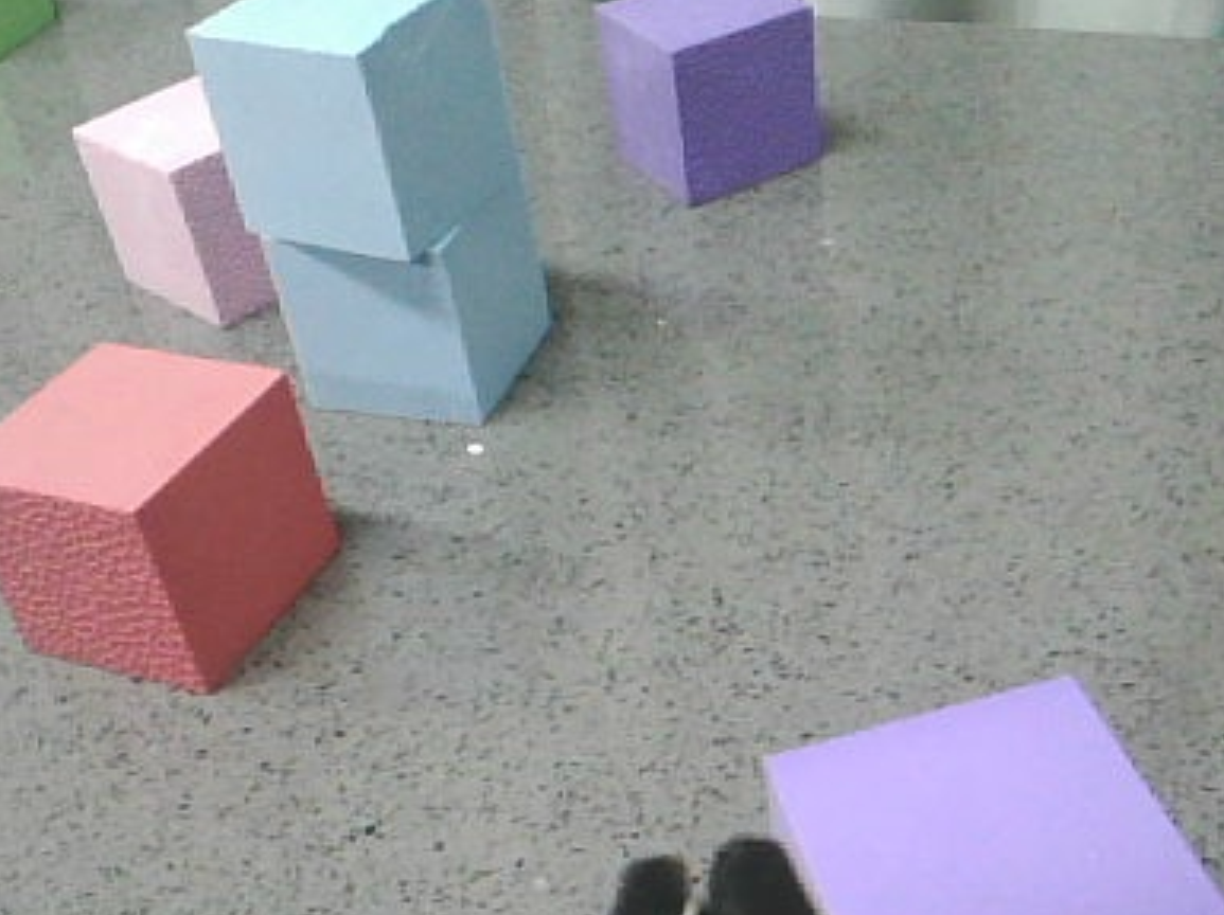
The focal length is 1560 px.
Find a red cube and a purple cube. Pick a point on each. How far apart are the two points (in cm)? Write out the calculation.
Red cube: pixel (147, 516), depth ≈ 36.9 cm
Purple cube: pixel (1003, 881), depth ≈ 25.8 cm
Gap in the image plane ≈ 19.0 cm
Depth gap = 36.9 - 25.8 = 11.1 cm
Straight-line distance = sqrt(gap in the image plane^2 + depth gap^2) = sqrt(19.0^2 + 11.1^2) = 22.0 cm
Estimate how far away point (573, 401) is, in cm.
49.0
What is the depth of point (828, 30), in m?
0.70
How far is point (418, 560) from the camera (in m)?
0.44
